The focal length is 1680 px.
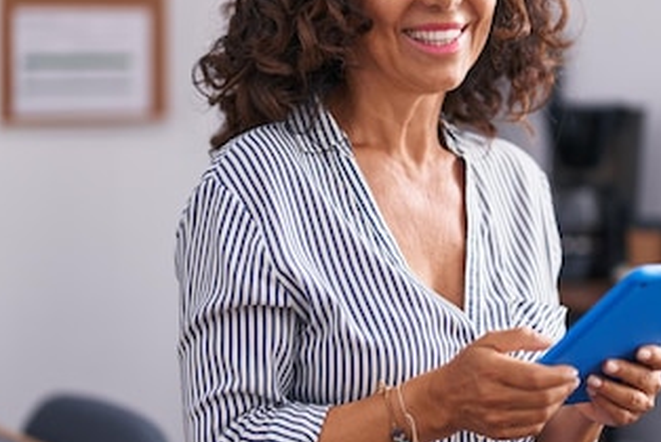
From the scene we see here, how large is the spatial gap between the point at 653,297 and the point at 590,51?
2.89m

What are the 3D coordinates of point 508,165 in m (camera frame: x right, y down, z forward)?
(0.21, -0.07, 2.00)

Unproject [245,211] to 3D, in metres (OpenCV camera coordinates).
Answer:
(-0.09, -0.01, 1.73)

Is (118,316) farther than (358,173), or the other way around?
(118,316)

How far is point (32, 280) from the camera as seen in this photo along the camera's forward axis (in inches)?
181

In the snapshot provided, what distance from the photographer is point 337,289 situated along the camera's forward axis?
1722mm

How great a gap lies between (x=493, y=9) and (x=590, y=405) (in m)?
0.45

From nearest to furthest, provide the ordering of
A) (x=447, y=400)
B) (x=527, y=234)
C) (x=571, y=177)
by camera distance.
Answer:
1. (x=447, y=400)
2. (x=527, y=234)
3. (x=571, y=177)

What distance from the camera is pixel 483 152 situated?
6.54ft

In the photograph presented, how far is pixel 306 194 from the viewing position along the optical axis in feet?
5.79

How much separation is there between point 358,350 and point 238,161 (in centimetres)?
24

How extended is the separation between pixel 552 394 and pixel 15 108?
3.13 meters

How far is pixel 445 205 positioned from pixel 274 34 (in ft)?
0.89

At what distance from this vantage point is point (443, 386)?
1.61m

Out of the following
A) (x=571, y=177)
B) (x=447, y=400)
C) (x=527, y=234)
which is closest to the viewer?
(x=447, y=400)

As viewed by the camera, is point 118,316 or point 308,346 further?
point 118,316

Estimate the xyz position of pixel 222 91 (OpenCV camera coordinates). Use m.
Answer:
(-0.12, -0.15, 1.90)

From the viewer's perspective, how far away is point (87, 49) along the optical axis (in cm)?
459

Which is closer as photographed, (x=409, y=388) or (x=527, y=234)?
(x=409, y=388)

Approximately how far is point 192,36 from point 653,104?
1347 mm

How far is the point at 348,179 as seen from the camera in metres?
1.80

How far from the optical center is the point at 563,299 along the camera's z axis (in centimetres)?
384

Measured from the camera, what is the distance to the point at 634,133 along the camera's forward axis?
410cm
